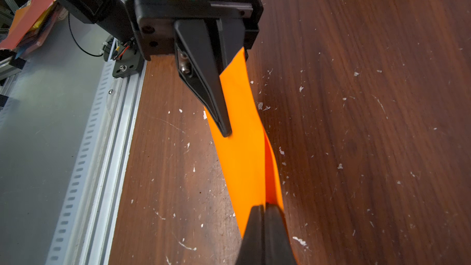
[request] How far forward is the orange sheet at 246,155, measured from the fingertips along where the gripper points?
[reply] 2.3 centimetres
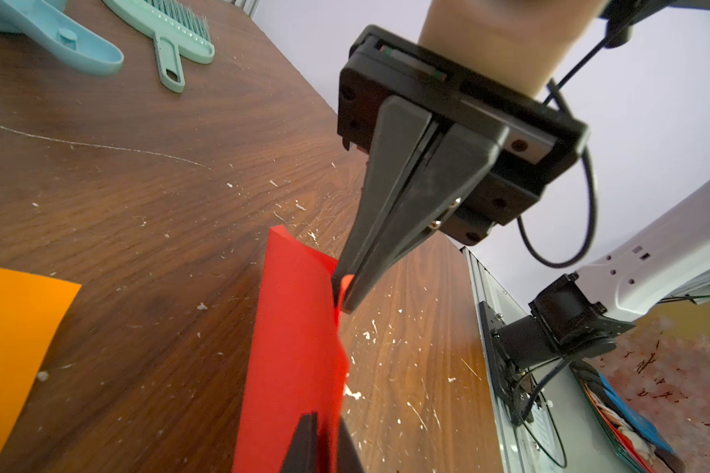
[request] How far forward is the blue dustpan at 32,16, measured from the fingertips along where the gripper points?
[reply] 14.3 centimetres
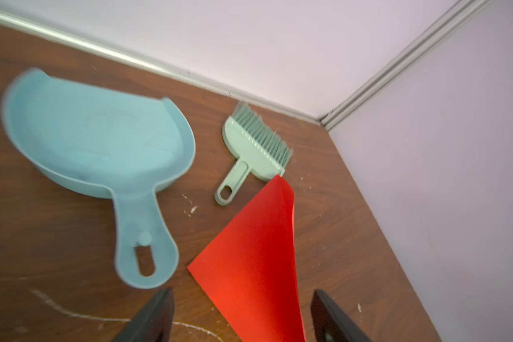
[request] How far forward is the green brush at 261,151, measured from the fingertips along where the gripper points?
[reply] 23.1 centimetres
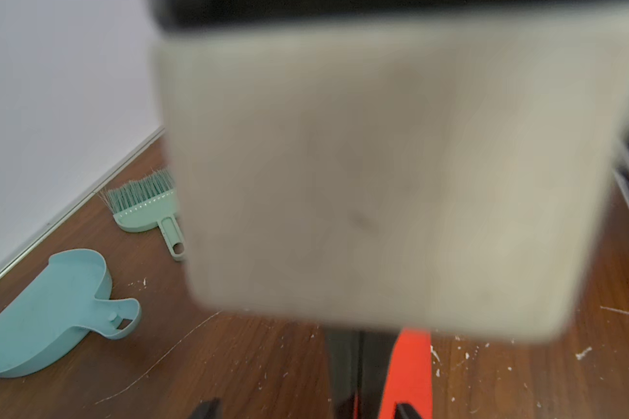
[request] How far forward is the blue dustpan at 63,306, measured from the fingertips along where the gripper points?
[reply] 21.5 centimetres
